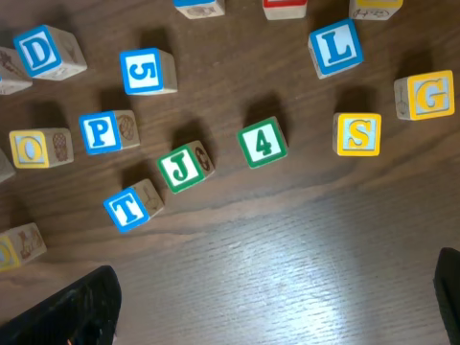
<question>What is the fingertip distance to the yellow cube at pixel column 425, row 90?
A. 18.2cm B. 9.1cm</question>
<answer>A</answer>
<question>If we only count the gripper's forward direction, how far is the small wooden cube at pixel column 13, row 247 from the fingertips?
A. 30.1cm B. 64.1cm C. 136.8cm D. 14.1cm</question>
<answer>D</answer>
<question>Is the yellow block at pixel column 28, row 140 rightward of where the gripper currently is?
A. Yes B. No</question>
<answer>B</answer>
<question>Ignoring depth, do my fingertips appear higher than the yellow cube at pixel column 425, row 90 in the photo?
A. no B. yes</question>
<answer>A</answer>
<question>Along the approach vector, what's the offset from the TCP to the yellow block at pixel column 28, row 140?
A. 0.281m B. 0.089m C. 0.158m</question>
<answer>C</answer>
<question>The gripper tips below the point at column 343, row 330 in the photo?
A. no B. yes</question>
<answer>A</answer>
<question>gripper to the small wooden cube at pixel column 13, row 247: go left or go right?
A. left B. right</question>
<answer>A</answer>
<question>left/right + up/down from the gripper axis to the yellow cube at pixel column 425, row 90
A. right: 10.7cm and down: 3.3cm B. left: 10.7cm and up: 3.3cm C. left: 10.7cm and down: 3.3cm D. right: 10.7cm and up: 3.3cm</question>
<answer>D</answer>
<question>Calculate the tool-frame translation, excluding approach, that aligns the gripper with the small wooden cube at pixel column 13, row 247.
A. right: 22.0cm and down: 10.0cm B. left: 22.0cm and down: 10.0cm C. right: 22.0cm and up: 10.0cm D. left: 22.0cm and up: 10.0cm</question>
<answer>B</answer>
